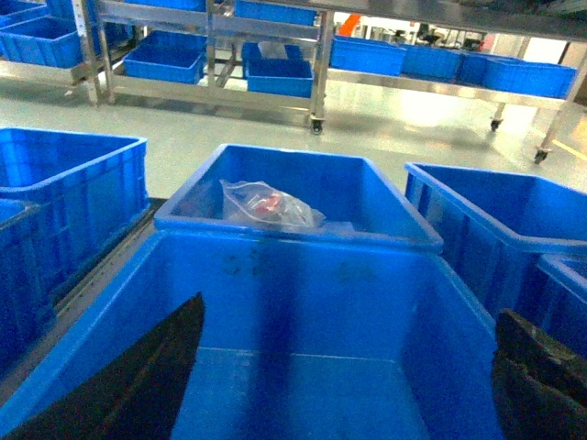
1. How far is the spot at pixel column 275, row 301 from where the picture was taken?
44.1 cm.
2. How far is the spot at pixel column 199, row 423 from where the picture was taken?
37.2 cm.
3. How far is the spot at pixel column 414, row 226 from where the picture was taken?
52.2 cm.
4. How far is the spot at pixel column 365, row 271 from where the picture was taken?
43.2 cm.
5. How far is the spot at pixel column 80, row 362 from where the picture was taken?
23.9 cm.
